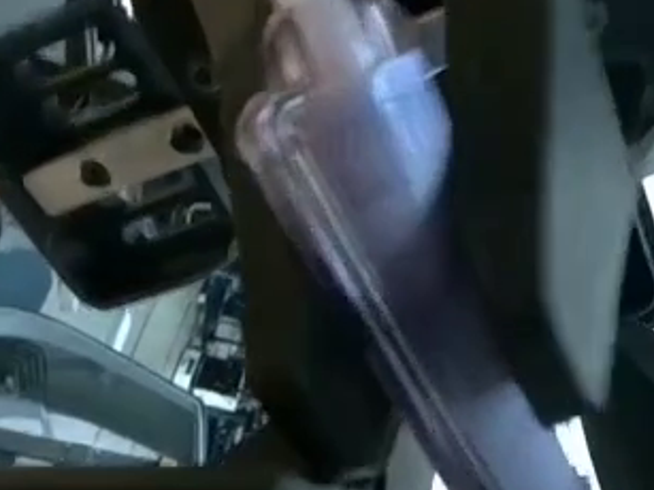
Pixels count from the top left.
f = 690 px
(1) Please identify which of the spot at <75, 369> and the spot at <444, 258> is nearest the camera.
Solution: the spot at <444, 258>
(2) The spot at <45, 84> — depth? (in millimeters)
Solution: 137 millimetres
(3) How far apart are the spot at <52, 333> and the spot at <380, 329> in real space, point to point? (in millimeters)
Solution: 1531 millimetres
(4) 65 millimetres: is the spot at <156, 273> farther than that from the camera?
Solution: yes
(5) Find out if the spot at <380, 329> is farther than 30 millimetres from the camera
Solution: yes
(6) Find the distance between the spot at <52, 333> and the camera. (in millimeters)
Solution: 1474 millimetres
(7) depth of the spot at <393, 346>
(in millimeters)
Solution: 51 millimetres
